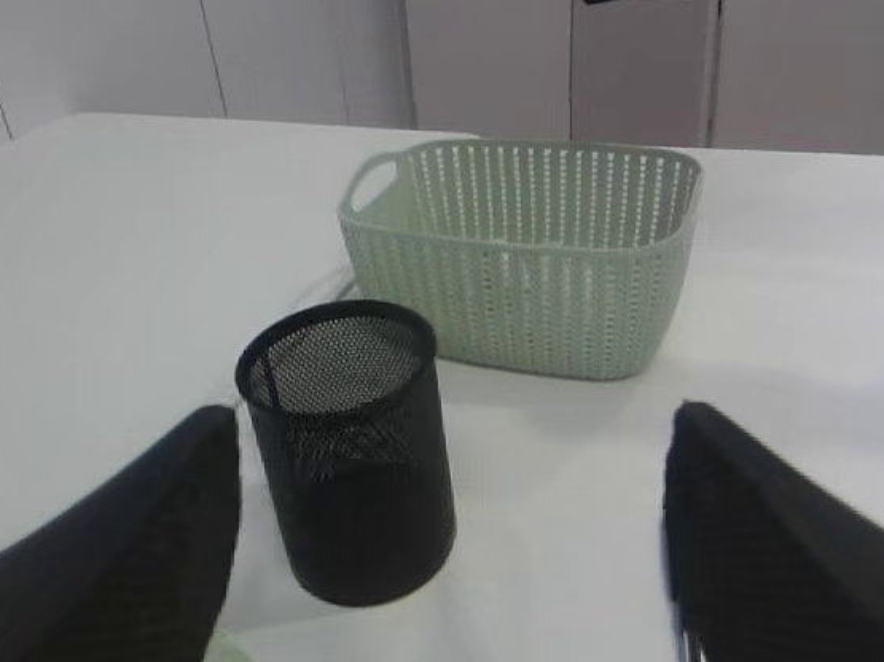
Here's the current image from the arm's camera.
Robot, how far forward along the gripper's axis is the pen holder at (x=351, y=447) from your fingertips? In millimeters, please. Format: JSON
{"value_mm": 153}

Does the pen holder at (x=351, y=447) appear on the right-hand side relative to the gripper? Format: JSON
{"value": false}

